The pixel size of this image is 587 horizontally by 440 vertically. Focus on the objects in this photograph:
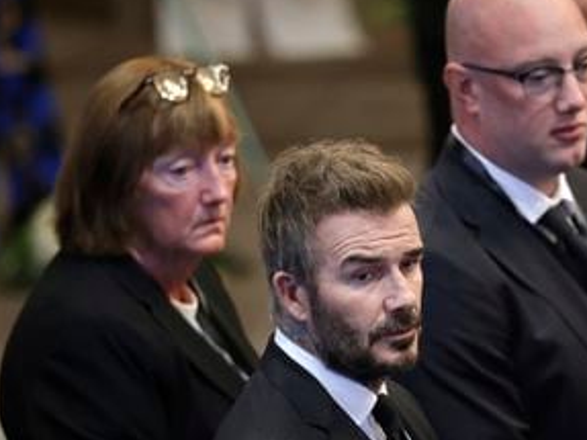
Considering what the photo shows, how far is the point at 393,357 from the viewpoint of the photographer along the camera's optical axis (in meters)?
9.05

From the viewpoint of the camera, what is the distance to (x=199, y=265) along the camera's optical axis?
10.8 m

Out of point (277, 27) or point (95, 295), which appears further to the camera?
point (277, 27)

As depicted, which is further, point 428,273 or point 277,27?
point 277,27

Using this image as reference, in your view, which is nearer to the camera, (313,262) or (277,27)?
(313,262)

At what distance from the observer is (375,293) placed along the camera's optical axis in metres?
9.04

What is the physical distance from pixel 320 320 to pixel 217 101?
1512 millimetres

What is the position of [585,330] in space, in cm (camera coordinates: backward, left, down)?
(-1025, -47, 18)

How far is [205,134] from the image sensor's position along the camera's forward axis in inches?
410

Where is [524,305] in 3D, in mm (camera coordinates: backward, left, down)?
(-10126, -366, 136)

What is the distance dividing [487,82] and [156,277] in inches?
24.8

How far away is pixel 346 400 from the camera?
9077 millimetres

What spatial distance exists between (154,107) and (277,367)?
1.35 meters

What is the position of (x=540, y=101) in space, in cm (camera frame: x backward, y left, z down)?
(-1043, -40, -19)

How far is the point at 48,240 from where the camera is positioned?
1856cm

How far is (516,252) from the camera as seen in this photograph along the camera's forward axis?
10.3 metres

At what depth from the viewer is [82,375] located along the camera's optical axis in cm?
1014

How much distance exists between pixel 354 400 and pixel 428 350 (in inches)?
38.1

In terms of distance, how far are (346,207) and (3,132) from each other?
10383 mm

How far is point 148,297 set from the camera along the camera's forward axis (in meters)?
10.3

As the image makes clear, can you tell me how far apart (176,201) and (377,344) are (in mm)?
1376
